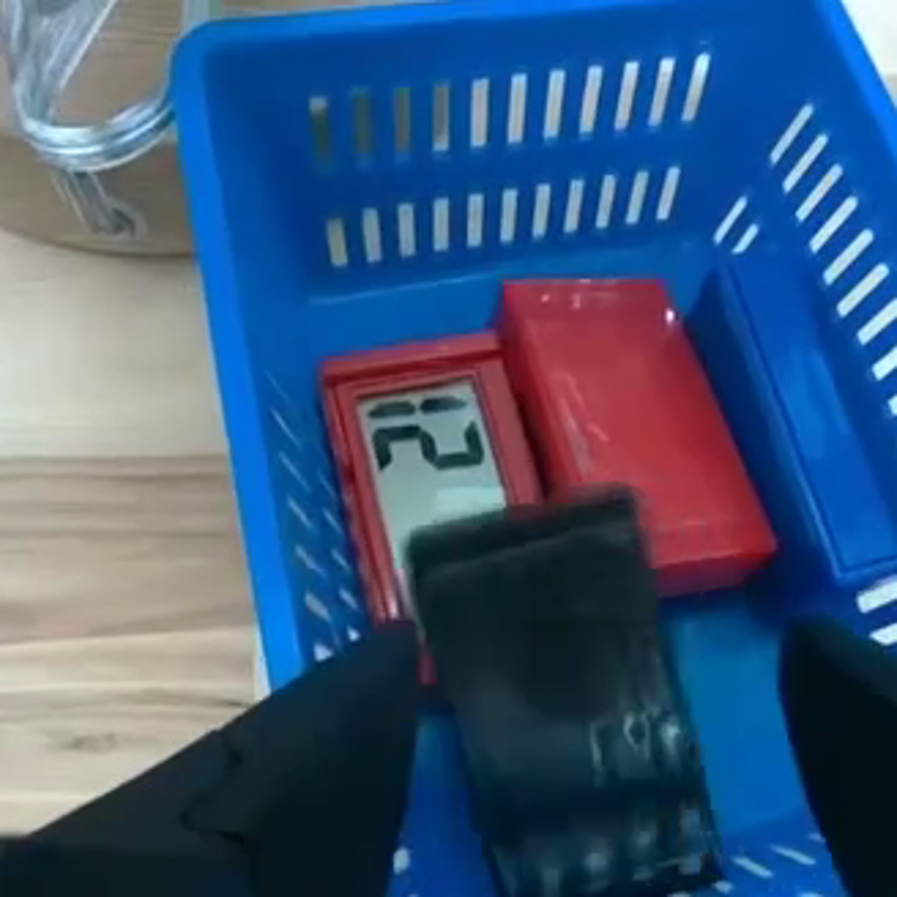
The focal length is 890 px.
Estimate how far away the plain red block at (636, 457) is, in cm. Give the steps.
Actual size: about 6.3 cm
Endpoints: (560, 280), (695, 591)
Apparent size = sqrt((695 - 560)^2 + (591 - 280)^2) = 339 px
Distance from the camera = focal length * actual size / apparent size = 890 * 6.3 / 339 = 16.5 cm
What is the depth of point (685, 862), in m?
0.128
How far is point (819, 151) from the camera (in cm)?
16.0
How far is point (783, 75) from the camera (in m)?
0.163
